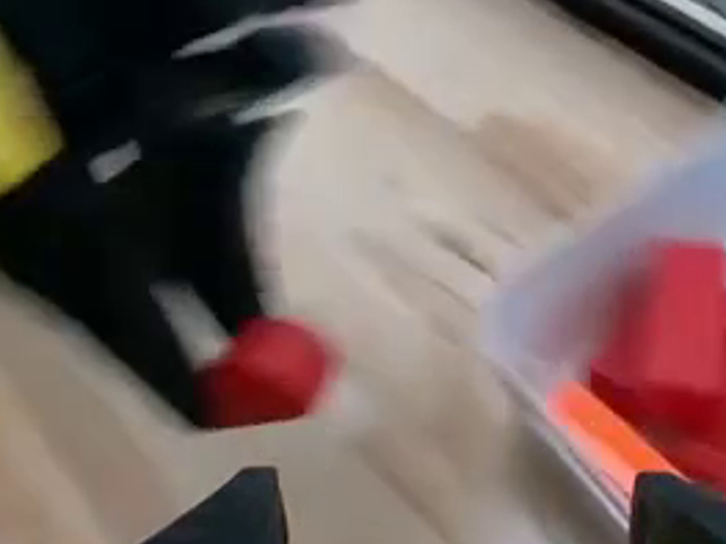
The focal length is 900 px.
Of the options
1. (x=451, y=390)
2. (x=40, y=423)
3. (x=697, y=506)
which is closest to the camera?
(x=697, y=506)

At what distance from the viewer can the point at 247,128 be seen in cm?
26.5

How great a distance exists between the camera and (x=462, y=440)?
0.378 m

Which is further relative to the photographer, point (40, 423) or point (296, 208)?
point (296, 208)

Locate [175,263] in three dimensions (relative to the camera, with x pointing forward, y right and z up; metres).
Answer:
(0.274, -0.057, 0.002)

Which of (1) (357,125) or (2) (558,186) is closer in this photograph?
(2) (558,186)

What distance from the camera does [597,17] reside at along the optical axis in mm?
487

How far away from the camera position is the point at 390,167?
469mm

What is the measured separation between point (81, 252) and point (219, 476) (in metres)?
0.189

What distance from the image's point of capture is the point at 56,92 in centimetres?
22.2

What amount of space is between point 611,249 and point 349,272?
0.137 m

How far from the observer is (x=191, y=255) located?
0.890 feet

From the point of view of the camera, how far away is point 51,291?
23.9cm

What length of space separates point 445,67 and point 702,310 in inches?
9.14

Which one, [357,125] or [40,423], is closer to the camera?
[40,423]

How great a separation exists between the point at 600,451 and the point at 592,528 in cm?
4.1

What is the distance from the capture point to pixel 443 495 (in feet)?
1.202

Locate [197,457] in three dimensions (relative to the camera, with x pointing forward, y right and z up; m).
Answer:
(0.400, -0.075, -0.084)

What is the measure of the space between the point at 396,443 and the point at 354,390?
0.033m

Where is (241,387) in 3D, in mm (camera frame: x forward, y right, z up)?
(239, -32, -31)

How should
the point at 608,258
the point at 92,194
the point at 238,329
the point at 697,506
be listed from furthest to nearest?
the point at 608,258, the point at 238,329, the point at 92,194, the point at 697,506

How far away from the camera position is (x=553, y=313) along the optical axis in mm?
353

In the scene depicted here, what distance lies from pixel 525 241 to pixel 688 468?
14.2cm
